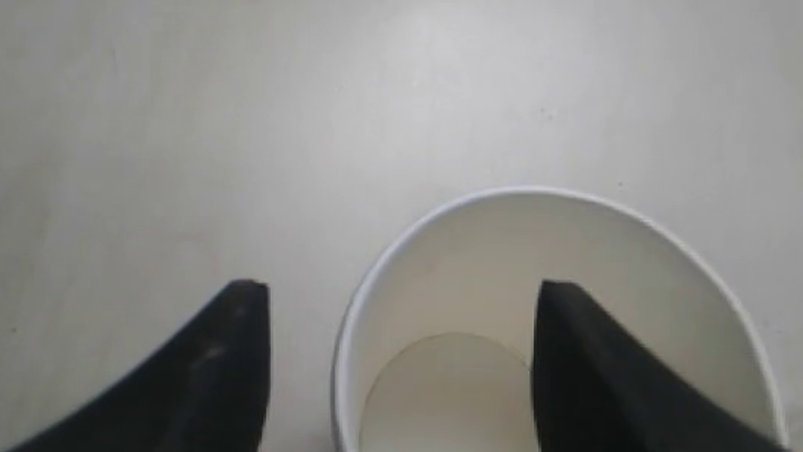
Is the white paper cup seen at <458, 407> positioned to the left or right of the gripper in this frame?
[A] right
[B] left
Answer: [A]
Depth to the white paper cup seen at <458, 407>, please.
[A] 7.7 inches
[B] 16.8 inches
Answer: [A]
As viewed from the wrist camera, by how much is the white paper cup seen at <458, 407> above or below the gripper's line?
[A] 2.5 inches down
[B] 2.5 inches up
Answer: [A]
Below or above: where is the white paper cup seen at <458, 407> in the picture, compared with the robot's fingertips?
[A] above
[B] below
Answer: [B]
